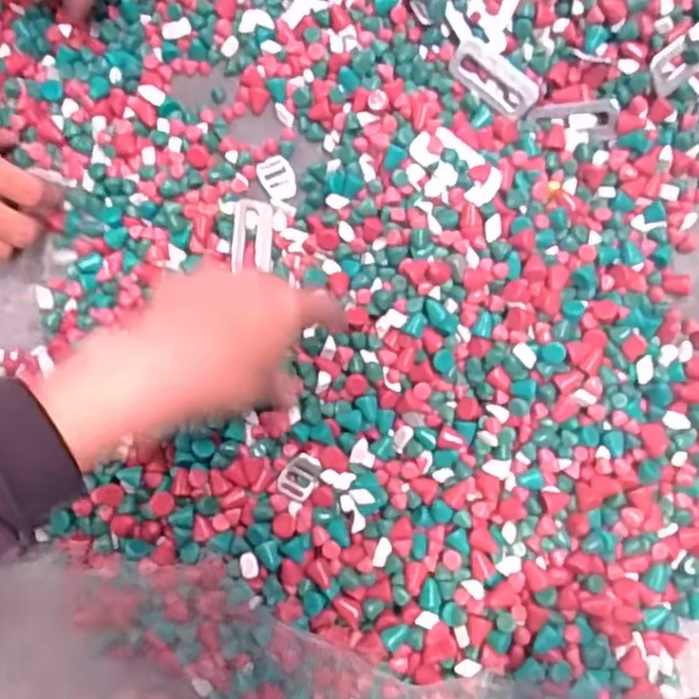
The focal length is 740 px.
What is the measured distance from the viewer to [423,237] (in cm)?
46.4

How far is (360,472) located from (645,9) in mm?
339

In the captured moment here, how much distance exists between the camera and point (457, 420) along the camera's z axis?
1.536 ft

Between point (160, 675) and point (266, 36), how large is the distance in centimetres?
41.7

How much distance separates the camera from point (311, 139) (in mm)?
499

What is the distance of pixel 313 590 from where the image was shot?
1.470ft

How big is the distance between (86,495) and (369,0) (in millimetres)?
367

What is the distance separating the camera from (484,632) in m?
0.44

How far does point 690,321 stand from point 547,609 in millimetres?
204

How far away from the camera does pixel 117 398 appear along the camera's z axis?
285 millimetres

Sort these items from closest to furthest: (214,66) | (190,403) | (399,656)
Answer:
1. (190,403)
2. (399,656)
3. (214,66)

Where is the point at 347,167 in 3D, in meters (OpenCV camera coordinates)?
(-0.002, -0.120, 0.487)

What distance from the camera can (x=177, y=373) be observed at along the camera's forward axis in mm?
301

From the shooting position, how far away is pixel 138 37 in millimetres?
496

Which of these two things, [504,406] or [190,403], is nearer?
[190,403]

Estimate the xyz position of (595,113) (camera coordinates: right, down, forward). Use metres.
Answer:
(0.158, -0.152, 0.477)

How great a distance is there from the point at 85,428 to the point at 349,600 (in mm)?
233

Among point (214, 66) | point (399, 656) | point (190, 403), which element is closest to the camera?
point (190, 403)

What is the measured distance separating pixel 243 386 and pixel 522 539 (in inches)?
8.72

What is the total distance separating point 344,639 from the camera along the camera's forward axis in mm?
442

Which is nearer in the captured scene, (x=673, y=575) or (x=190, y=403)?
(x=190, y=403)

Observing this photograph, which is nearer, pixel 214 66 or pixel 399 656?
pixel 399 656

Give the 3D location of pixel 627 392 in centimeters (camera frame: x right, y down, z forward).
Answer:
(17.4, 2.7, 46.2)
